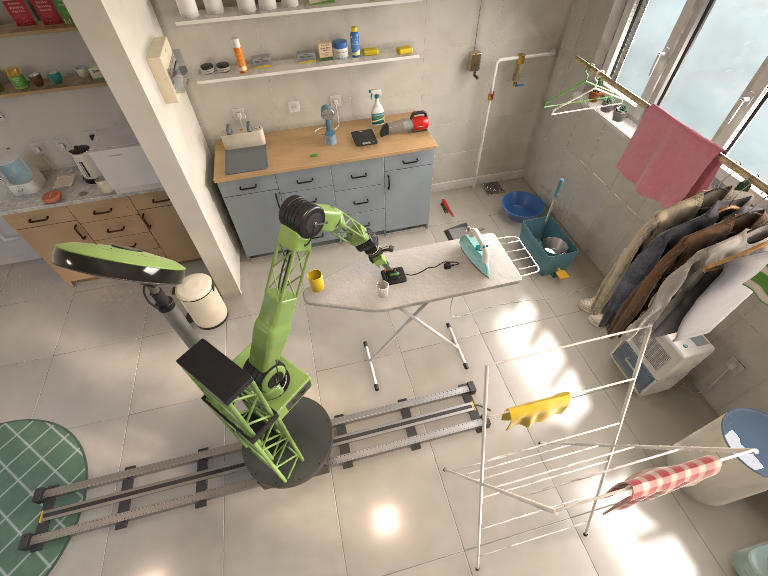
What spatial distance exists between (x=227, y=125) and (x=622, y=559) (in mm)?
3496

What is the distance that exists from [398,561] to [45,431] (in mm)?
2287

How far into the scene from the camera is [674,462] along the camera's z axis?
7.173 ft

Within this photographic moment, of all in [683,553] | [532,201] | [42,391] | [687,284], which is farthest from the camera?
[532,201]

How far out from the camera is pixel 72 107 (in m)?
2.638

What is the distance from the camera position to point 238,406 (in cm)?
253.3

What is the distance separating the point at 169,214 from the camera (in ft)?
9.557

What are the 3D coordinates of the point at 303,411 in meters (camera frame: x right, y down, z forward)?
(-0.459, 0.703, 2.233)

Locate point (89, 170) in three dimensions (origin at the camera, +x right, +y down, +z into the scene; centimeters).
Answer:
(-203.3, -81.1, 270.7)

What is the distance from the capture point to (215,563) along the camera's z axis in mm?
1999

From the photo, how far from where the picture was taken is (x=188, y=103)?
2731 mm

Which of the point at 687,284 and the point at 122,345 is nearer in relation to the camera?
the point at 687,284

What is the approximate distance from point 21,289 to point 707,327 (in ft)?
15.154

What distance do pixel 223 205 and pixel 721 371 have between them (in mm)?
3620

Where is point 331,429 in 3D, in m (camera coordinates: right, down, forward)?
(-0.290, 0.781, 2.164)

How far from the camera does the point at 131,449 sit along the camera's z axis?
2.372 m

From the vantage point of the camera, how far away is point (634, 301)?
1.596 m

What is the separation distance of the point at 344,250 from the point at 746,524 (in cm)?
306.6

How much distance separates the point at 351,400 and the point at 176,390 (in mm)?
1175

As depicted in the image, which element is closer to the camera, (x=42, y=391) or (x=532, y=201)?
(x=42, y=391)

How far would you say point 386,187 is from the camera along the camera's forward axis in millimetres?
3103

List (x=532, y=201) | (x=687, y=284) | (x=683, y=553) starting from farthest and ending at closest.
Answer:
(x=532, y=201) > (x=683, y=553) > (x=687, y=284)

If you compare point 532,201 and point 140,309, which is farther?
point 532,201
